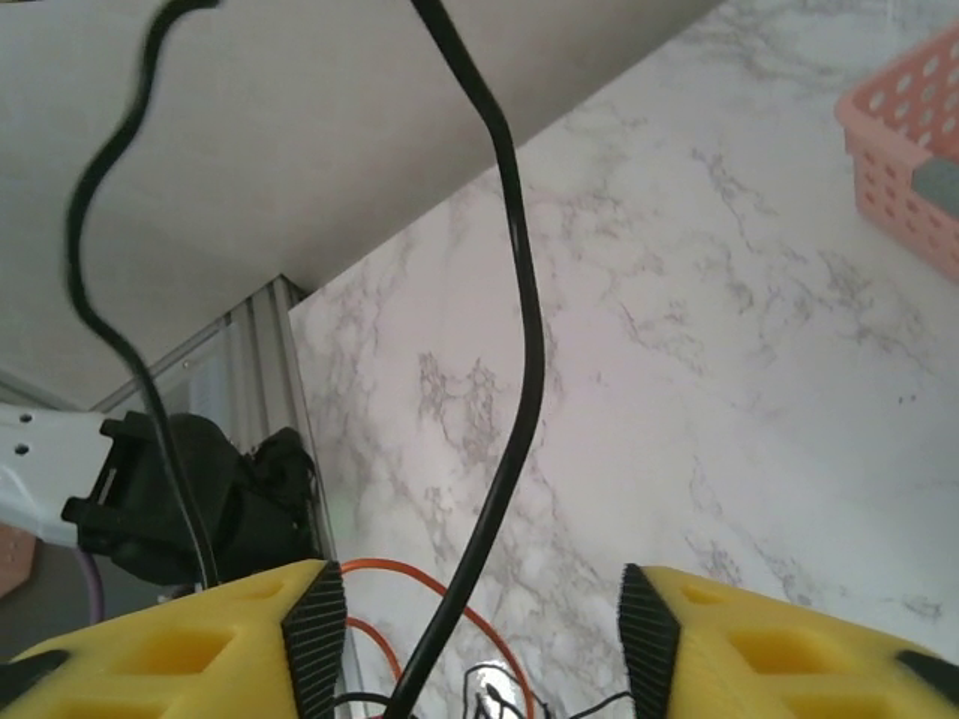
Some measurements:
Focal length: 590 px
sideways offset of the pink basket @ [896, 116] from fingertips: right by 22 centimeters
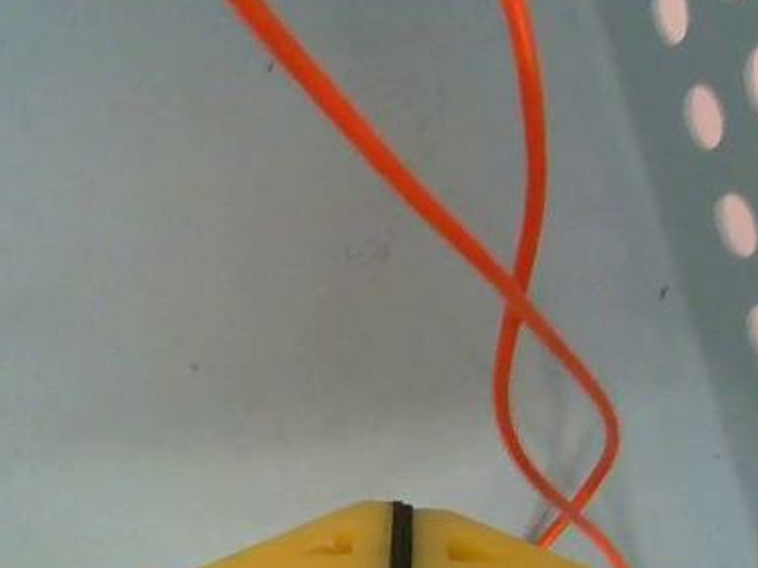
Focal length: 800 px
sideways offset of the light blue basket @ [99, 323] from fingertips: left by 4 centimeters
